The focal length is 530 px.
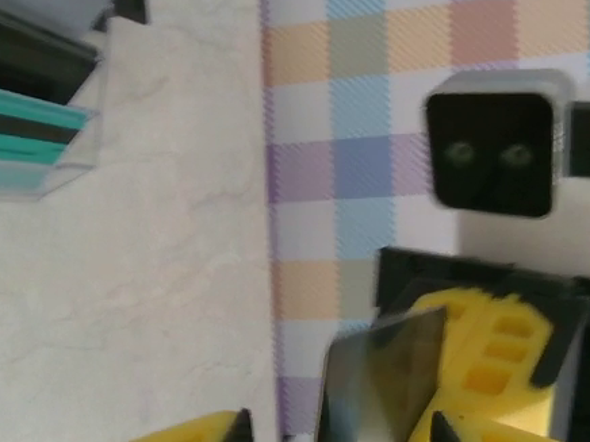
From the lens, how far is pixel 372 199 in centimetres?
76.0

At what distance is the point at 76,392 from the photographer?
1.222 feet

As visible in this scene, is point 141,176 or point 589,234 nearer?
point 589,234

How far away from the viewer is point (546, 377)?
0.118m

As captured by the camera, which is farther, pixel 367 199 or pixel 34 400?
pixel 367 199

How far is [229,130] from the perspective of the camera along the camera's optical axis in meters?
0.627

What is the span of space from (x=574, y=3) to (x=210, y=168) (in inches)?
20.35

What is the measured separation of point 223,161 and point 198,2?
0.167 m

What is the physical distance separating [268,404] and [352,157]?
1.189 feet

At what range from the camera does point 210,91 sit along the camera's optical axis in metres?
0.587

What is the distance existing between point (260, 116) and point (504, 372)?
628 millimetres

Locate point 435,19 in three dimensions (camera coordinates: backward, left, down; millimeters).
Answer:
(-731, -195, -280)

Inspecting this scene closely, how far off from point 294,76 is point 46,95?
535 millimetres

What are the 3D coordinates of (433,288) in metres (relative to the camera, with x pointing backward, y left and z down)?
(-0.162, -0.043, 0.021)

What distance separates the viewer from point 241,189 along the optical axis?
2.127 ft

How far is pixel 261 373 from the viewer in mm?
681

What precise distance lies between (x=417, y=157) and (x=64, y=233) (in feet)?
1.648

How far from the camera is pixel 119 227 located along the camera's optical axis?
0.427 meters

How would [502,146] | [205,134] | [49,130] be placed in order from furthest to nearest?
[205,134]
[49,130]
[502,146]

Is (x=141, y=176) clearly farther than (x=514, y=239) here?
Yes

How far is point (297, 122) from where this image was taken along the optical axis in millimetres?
799

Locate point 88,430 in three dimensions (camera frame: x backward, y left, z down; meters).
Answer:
(-0.382, 0.146, 0.149)

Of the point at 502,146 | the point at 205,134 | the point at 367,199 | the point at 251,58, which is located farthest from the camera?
the point at 367,199
